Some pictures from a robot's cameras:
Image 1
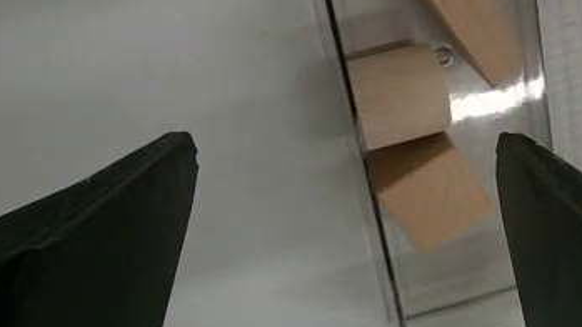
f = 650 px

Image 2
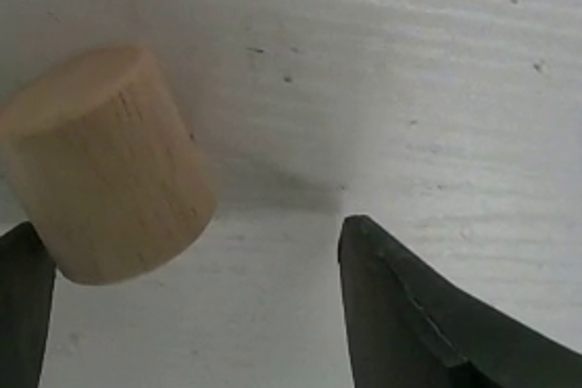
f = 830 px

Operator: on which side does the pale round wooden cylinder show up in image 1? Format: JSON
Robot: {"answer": "right"}
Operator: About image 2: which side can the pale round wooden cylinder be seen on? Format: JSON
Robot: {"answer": "left"}
